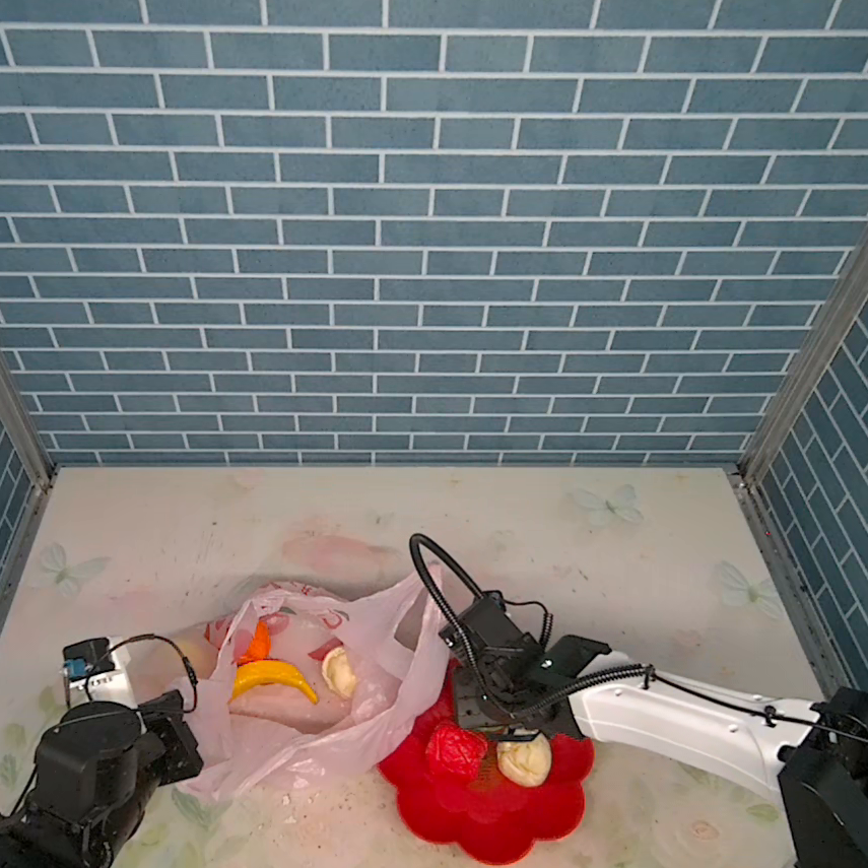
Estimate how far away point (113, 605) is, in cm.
106.5
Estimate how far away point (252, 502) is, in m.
1.195
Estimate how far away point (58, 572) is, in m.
1.103
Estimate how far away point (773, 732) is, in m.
0.500
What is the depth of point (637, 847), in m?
0.855
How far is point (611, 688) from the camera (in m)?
0.590
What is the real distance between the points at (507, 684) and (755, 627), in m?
0.560
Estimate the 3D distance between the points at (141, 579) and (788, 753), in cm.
86.0
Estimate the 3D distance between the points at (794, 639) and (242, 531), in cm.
81.2
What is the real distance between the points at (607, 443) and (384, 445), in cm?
37.3
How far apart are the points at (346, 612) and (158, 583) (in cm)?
33.5
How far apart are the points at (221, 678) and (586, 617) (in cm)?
54.2
